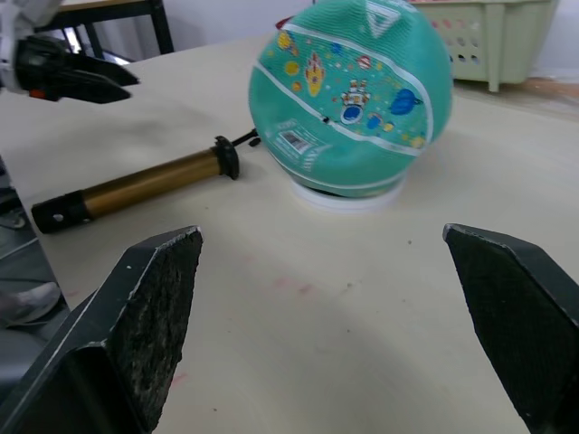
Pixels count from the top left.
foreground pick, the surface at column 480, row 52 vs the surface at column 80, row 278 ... The surface at column 80, row 278
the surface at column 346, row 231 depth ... 29.2cm
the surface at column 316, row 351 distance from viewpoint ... 20.8cm
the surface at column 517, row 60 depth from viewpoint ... 47.8cm
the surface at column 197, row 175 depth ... 36.2cm
